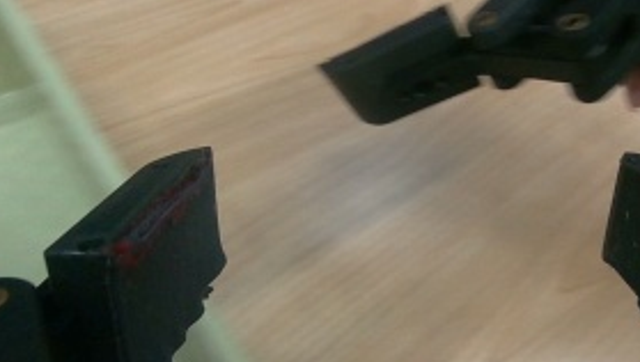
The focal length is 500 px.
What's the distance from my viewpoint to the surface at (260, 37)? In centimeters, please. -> Roughly 34.1 cm from the viewpoint.
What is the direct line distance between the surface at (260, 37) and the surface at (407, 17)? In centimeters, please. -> Best guess: 11.2 cm.
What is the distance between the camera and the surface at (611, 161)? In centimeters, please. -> 30.3 cm.
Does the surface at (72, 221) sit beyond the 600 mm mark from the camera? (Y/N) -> N.
